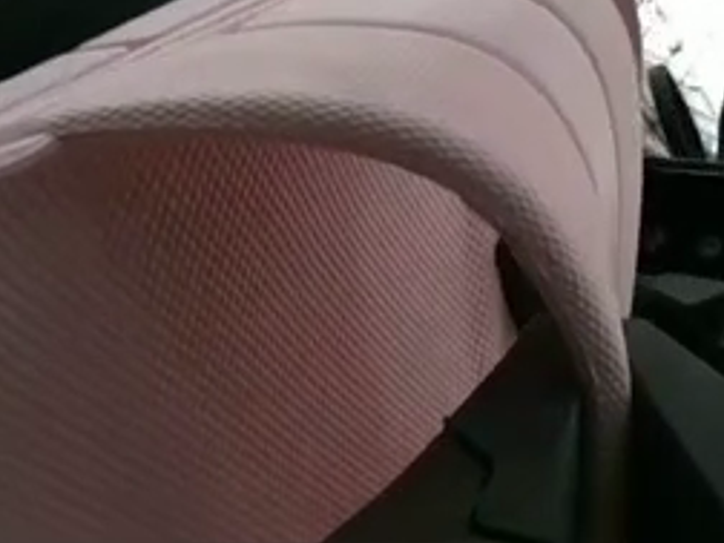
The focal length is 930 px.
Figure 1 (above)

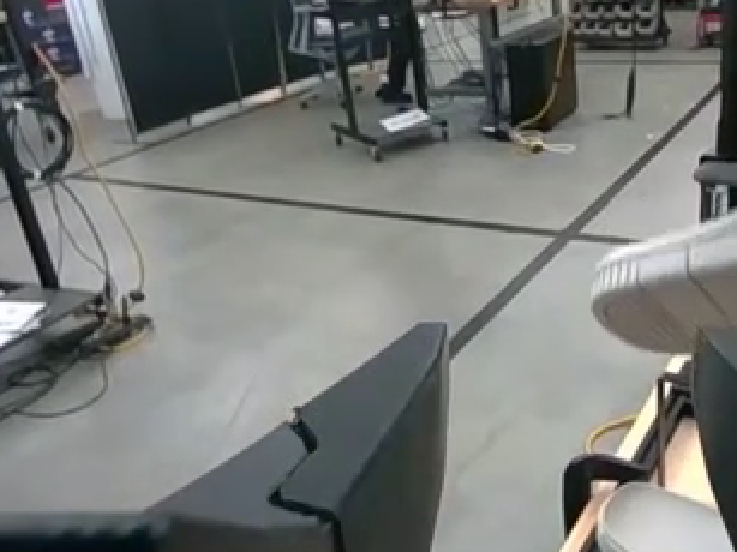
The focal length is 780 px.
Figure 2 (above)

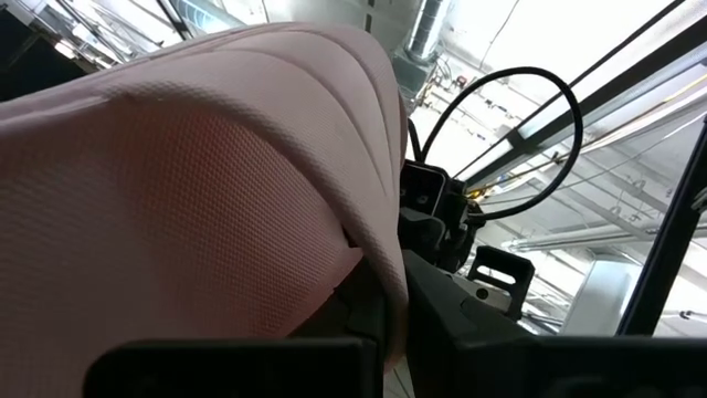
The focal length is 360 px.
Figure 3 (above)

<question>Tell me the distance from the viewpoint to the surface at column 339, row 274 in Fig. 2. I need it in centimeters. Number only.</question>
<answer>342.5</answer>
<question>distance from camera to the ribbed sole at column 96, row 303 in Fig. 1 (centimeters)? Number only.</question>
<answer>11.8</answer>
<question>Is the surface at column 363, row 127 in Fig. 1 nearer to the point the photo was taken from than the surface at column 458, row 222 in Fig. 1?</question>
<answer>yes</answer>
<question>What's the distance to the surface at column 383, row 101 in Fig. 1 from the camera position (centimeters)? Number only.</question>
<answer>8.0</answer>
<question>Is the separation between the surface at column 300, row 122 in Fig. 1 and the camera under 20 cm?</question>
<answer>yes</answer>
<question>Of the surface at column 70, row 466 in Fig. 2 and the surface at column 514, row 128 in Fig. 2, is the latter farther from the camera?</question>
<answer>yes</answer>
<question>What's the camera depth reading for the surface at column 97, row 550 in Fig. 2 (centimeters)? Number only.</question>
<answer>3.8</answer>
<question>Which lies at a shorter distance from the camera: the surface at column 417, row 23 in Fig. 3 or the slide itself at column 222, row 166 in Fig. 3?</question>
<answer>slide itself at column 222, row 166 in Fig. 3</answer>
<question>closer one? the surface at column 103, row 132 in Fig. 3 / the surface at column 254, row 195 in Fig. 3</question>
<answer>surface at column 103, row 132 in Fig. 3</answer>
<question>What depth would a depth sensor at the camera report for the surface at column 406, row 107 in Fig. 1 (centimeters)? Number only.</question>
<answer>8.1</answer>
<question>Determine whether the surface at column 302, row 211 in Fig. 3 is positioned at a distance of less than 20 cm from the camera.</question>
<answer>yes</answer>
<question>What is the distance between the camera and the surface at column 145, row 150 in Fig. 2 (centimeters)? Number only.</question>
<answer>584.2</answer>
